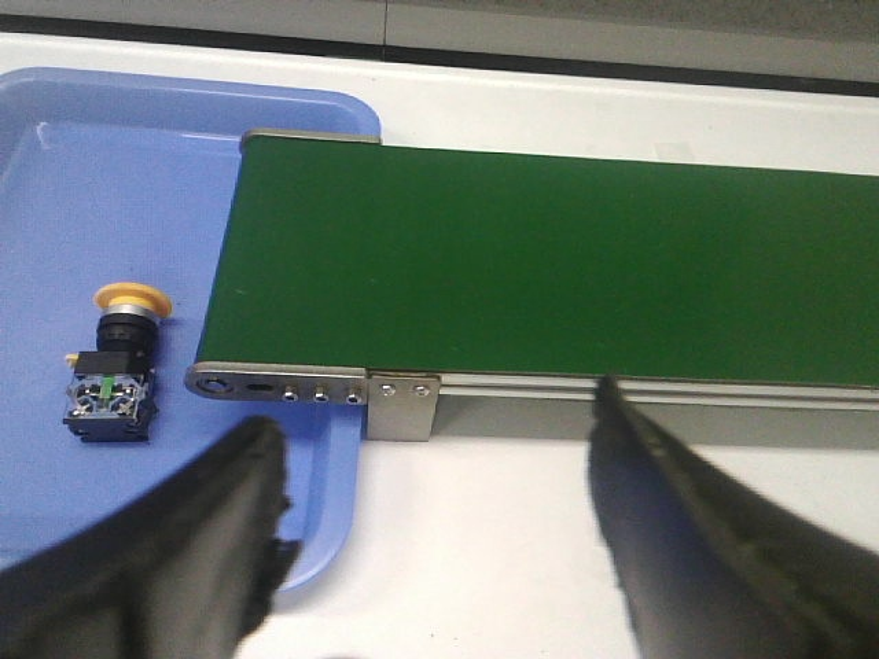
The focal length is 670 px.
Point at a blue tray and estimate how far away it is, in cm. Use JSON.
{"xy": [120, 164], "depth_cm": 45.2}
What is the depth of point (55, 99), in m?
0.454
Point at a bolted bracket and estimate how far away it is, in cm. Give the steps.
Position in the image: (401, 408)
Edge pixels: (369, 406), (435, 408)
Apparent size = √((435 − 369)² + (408 − 406)²) = 66 px
True size ≈ 3.3 cm
Depth = focal length × true size / apparent size = 670 × 3.3 / 66 = 33.5 cm
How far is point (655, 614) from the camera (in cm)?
9.2
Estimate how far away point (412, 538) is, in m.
0.339
